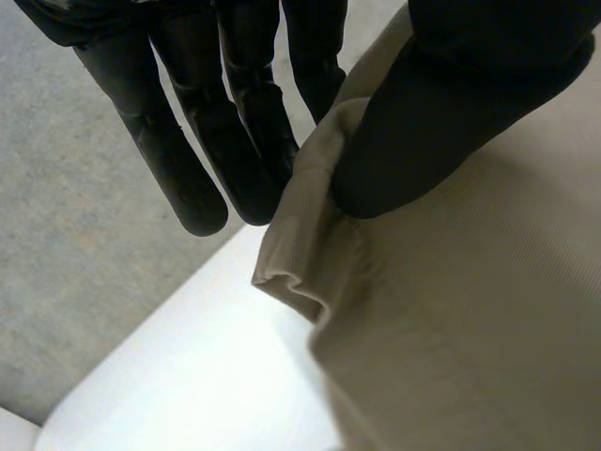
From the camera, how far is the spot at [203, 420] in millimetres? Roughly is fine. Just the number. 365
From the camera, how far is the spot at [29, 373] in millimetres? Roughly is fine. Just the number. 548
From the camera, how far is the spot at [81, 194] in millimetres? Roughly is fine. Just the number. 521
